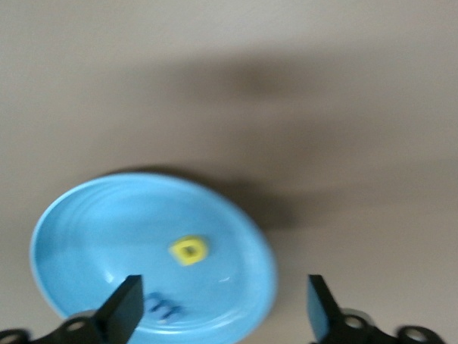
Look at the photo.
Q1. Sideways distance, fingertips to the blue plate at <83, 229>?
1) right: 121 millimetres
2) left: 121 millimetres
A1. 2)

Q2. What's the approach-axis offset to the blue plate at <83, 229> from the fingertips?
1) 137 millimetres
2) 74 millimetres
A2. 2)

